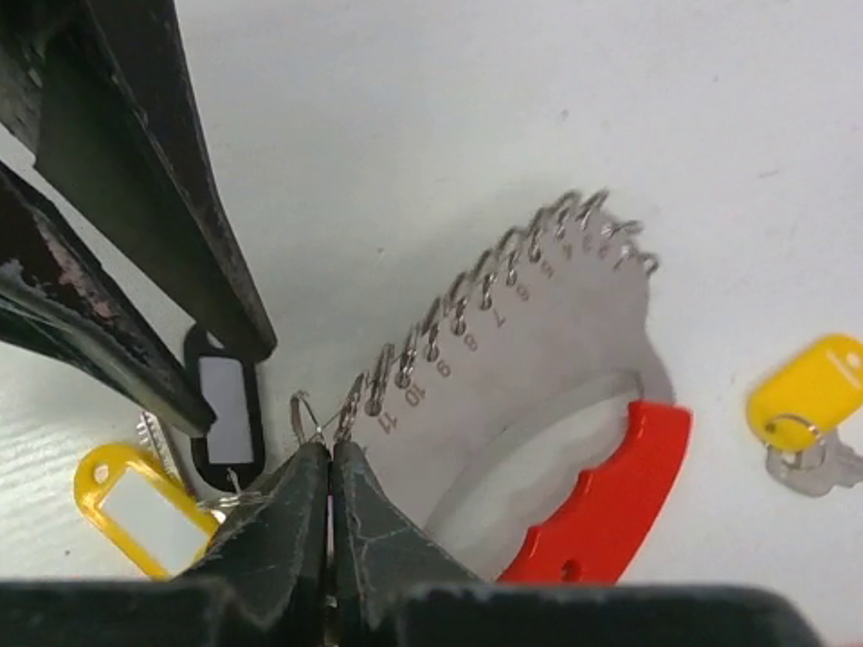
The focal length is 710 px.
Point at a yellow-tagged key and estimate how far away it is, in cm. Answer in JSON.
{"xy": [827, 382], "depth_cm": 20.9}
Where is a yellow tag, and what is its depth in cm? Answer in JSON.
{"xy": [121, 489], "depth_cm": 19.0}
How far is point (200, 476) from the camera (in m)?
0.191
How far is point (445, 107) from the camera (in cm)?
22.9
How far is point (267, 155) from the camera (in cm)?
22.0
